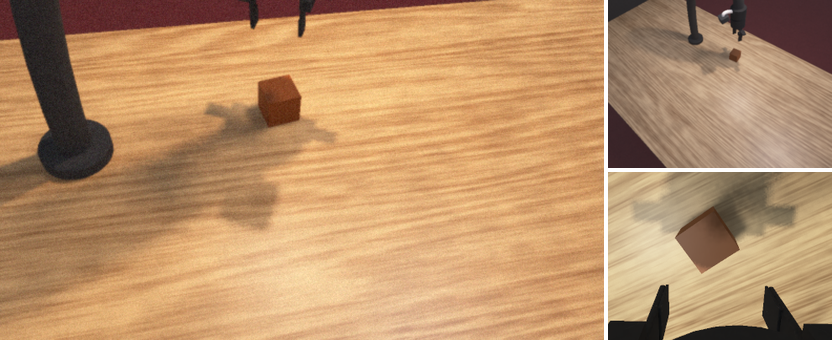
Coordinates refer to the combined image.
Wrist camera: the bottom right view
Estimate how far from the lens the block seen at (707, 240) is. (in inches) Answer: About 8.4 inches.
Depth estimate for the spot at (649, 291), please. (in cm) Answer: About 28.0 centimeters.
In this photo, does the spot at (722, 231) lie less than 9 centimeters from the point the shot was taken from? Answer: No.
